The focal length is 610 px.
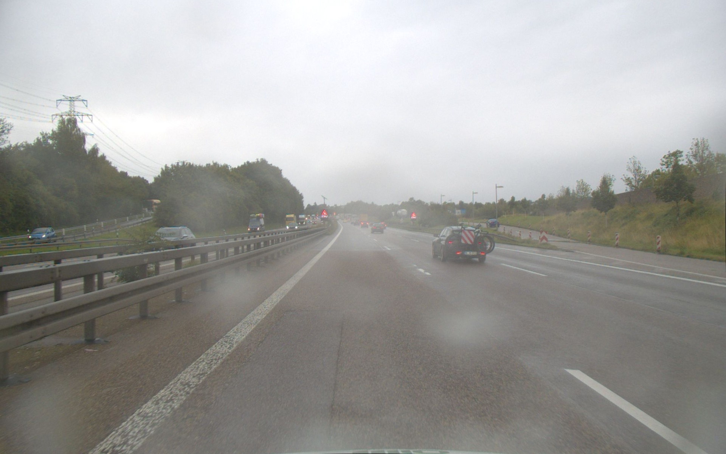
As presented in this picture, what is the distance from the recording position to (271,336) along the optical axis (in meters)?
8.44

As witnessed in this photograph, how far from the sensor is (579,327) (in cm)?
926

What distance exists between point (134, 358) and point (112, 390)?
1.44m

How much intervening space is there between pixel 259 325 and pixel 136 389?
3645mm

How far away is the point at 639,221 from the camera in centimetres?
6160

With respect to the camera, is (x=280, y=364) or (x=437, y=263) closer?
(x=280, y=364)

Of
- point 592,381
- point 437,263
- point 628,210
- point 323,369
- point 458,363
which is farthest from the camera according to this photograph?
point 628,210

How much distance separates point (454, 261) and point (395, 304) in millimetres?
12196

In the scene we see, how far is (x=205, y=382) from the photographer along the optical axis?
598 centimetres

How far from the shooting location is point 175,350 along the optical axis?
7.37 meters

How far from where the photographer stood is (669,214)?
5435cm

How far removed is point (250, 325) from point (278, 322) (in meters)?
0.48

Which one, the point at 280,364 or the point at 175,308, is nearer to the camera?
the point at 280,364

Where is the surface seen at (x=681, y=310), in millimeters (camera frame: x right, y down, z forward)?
(5751, 1518, 11238)

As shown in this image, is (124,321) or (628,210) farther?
(628,210)

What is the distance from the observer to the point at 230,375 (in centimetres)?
624

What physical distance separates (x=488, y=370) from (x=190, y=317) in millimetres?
5567

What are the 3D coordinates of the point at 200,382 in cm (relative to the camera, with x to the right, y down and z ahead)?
(-165, 148, 596)

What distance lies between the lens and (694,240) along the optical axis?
40.5m

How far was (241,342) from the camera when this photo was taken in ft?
25.9

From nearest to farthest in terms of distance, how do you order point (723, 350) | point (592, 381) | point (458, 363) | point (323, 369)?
point (592, 381)
point (323, 369)
point (458, 363)
point (723, 350)

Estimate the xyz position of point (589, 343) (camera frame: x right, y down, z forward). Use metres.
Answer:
(2.91, 1.51, 8.05)

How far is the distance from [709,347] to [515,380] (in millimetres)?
3375
